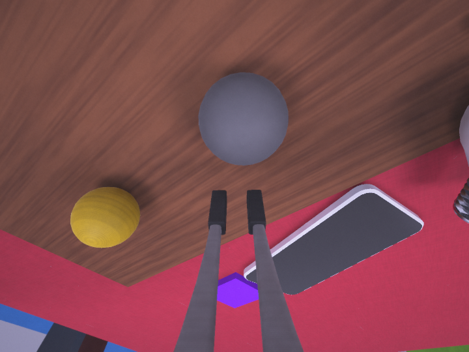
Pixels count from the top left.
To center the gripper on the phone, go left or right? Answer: right
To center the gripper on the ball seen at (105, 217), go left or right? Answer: left
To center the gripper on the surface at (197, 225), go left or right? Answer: left
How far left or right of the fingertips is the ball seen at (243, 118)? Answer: Should be 0.002 m right.
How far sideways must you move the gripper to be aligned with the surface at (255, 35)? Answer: That's 0.008 m right.
